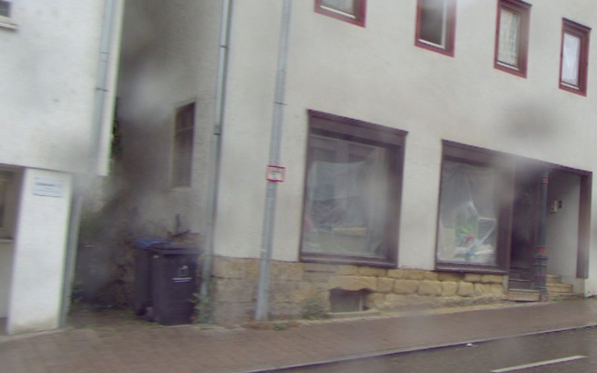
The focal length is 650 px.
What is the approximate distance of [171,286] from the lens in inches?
350

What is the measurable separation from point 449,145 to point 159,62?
5175 mm

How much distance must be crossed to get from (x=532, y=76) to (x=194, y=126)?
6.68 m

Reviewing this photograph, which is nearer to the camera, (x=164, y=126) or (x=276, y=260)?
(x=276, y=260)

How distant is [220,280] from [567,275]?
8.00 meters

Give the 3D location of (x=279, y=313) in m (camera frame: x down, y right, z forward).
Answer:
(1.73, -0.26, 9.27)

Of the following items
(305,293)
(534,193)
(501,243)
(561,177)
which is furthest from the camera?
(561,177)

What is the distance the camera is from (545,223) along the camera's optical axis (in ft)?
45.4

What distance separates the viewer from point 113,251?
13.1 meters

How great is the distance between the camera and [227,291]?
904 centimetres

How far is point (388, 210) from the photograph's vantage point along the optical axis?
421 inches

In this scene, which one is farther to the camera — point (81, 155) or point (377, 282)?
point (377, 282)

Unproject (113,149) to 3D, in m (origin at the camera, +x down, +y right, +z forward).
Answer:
(-0.71, -3.68, 13.40)

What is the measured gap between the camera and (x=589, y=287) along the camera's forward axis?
518 inches

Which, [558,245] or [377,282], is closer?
[377,282]

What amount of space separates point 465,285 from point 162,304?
5.37 metres

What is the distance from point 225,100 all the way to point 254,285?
8.11 ft

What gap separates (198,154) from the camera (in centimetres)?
986

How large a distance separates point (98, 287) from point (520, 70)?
9108 mm

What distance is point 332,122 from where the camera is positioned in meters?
9.94

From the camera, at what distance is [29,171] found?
26.4 feet

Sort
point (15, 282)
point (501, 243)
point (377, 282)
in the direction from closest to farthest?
point (15, 282)
point (377, 282)
point (501, 243)

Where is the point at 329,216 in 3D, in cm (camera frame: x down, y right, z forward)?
(46, 49, 1029)
